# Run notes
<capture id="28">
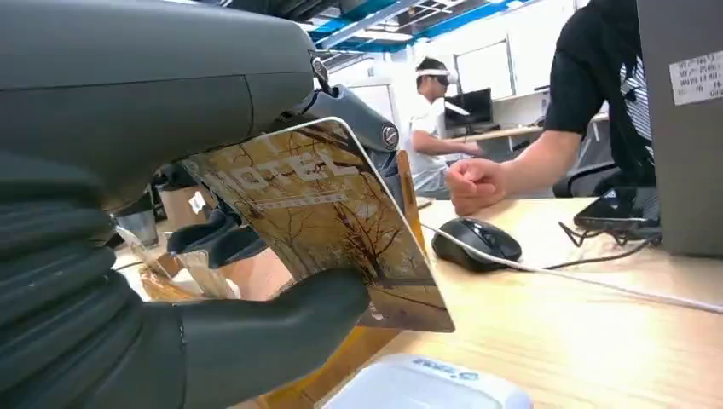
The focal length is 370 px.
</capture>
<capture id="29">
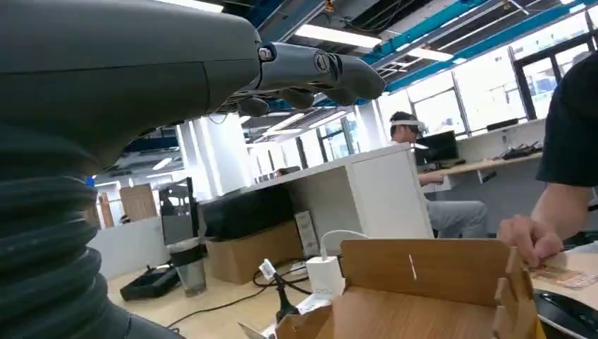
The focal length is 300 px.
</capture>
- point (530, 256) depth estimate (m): 0.47
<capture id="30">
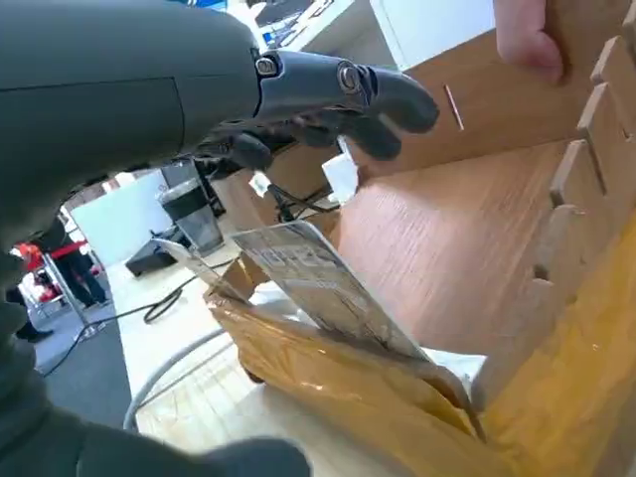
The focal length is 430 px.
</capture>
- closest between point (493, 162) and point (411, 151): point (493, 162)
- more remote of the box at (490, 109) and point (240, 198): point (240, 198)
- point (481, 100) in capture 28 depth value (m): 2.55
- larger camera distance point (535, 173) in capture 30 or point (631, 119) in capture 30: point (535, 173) in capture 30
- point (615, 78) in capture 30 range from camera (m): 0.14
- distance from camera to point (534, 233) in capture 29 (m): 0.50
